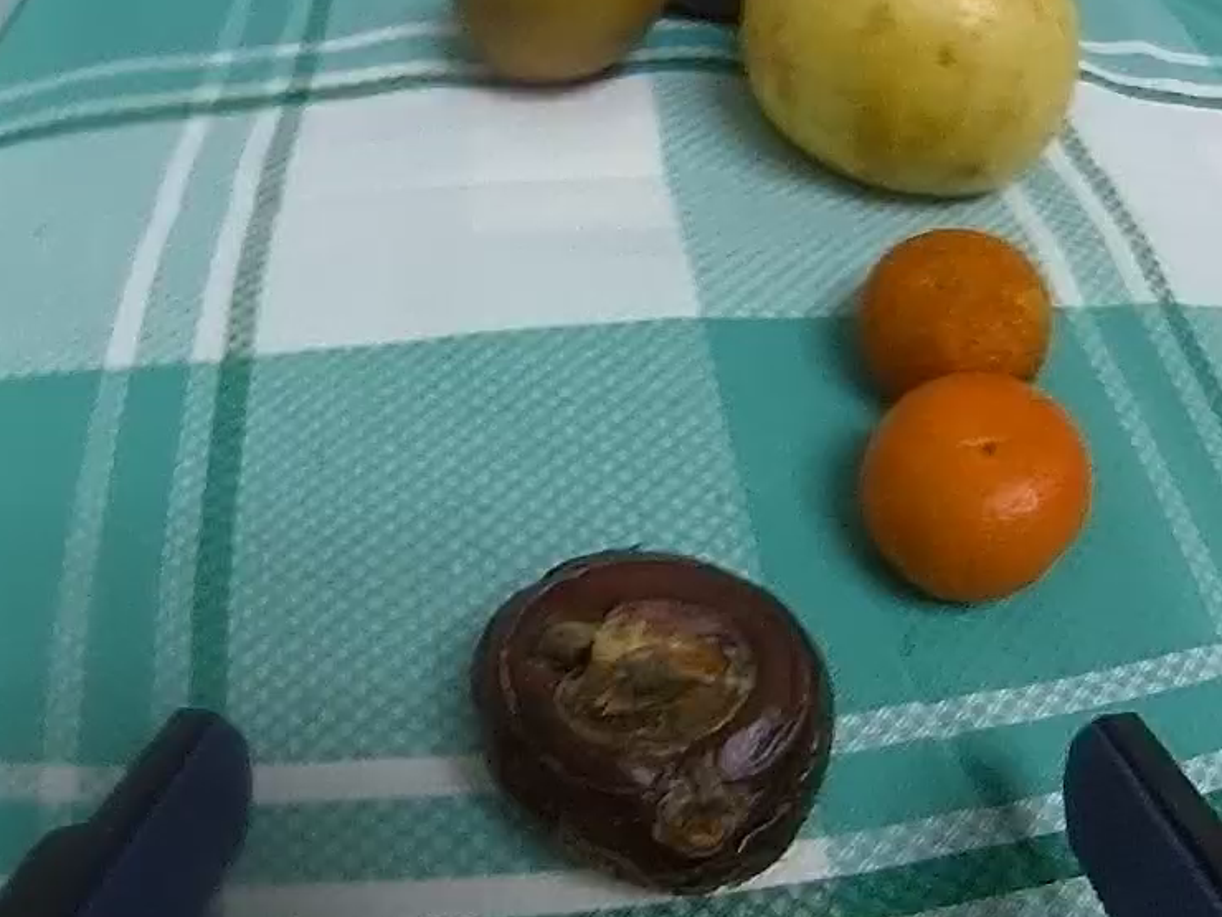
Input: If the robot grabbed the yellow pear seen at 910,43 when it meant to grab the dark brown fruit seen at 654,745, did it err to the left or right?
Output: right
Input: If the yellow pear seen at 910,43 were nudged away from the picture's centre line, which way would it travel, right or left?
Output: right
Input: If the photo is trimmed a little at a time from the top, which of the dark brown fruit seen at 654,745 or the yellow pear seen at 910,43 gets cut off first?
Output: the yellow pear
